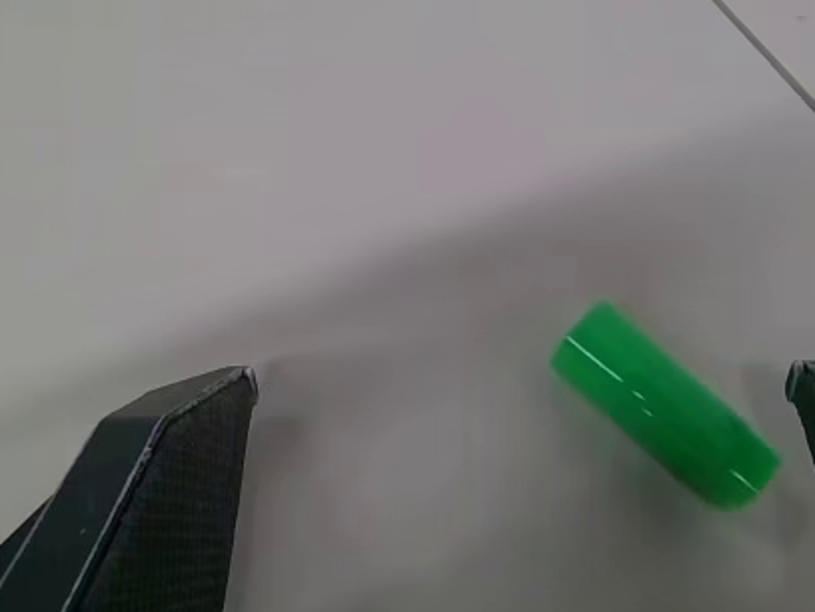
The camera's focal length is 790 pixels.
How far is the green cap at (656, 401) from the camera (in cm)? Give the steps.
True size: about 3.4 cm
Edge pixels: (573, 328), (757, 490)
Apparent size = sqrt((757 - 573)^2 + (490 - 328)^2) = 245 px
Depth = focal length * true size / apparent size = 790 * 3.4 / 245 = 11.0 cm
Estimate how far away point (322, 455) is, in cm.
11.0
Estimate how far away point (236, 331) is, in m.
0.119
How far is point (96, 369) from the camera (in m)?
0.113
